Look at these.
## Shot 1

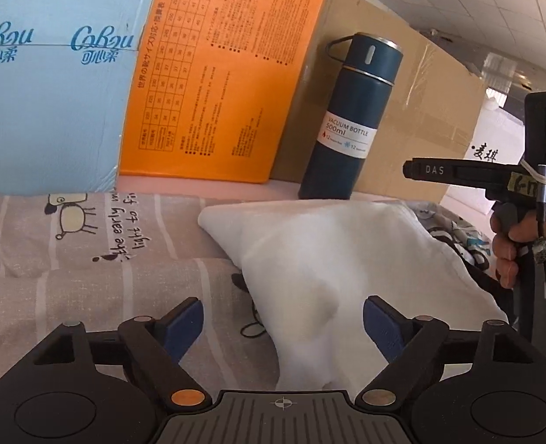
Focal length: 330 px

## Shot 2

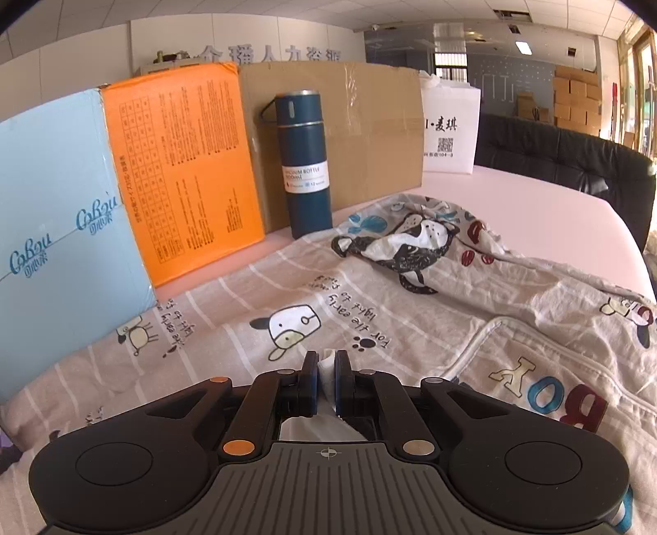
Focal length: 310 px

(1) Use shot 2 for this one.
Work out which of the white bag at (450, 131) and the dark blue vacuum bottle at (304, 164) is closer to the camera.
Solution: dark blue vacuum bottle
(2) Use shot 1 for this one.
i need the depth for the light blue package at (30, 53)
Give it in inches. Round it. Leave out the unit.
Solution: 6
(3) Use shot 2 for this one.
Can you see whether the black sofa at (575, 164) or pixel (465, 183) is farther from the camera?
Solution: black sofa at (575, 164)
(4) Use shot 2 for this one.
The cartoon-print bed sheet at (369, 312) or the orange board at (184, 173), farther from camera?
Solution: orange board
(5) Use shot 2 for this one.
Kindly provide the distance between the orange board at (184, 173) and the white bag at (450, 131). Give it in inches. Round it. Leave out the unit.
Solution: 25
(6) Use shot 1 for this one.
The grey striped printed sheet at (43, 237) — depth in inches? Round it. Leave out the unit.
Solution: 8
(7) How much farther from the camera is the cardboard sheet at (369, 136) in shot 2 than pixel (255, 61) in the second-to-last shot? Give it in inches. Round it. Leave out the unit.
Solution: 8
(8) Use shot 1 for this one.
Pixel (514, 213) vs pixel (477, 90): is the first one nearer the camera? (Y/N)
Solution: Y
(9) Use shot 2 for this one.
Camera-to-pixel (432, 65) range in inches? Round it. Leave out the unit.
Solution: 177
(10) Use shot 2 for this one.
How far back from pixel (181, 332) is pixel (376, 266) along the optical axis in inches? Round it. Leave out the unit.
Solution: 2
